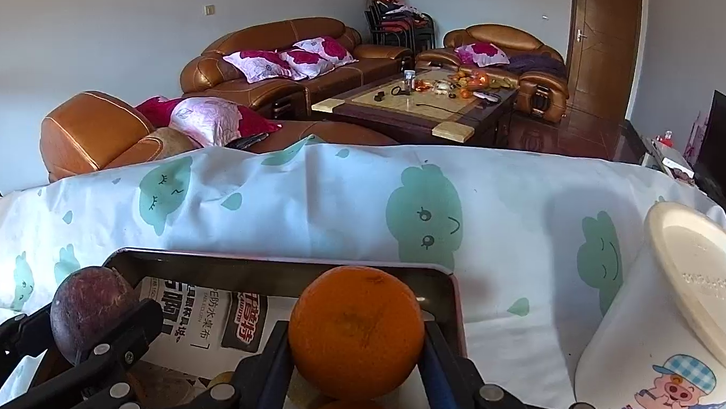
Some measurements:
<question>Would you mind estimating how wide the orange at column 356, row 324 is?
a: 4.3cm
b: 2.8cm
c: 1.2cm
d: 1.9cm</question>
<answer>a</answer>
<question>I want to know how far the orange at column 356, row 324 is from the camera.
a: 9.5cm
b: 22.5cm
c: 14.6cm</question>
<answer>a</answer>
